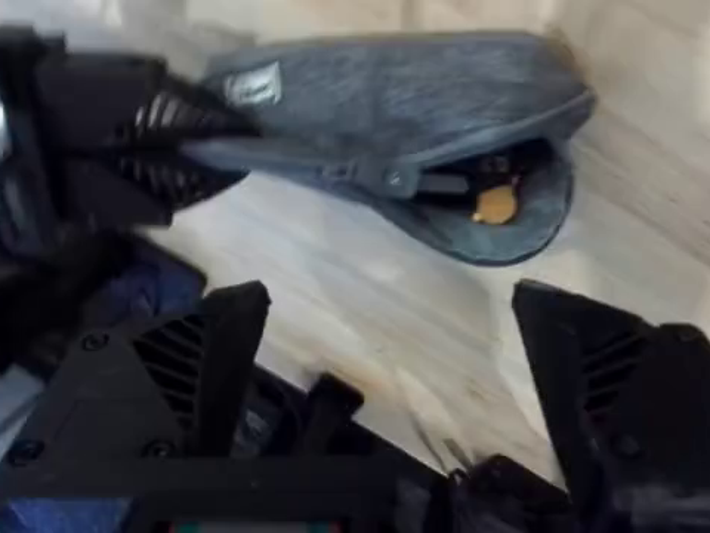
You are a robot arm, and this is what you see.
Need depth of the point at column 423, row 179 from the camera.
approx. 262 millimeters
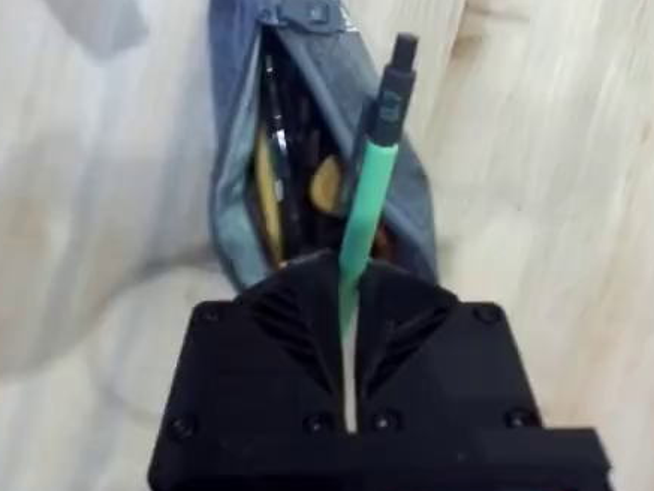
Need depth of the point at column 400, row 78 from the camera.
approx. 181 millimeters
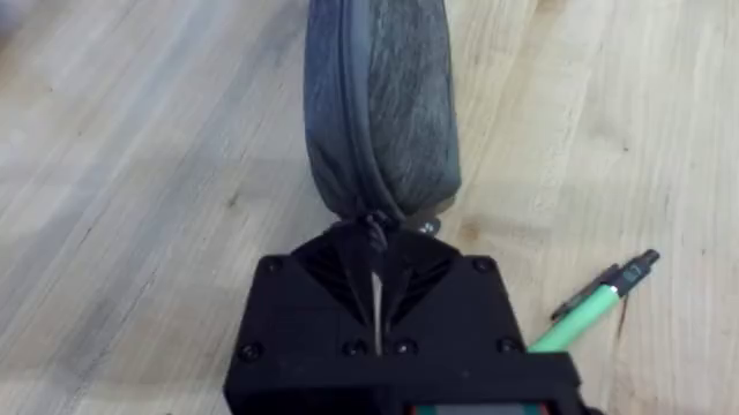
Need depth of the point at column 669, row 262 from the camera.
approx. 221 millimeters
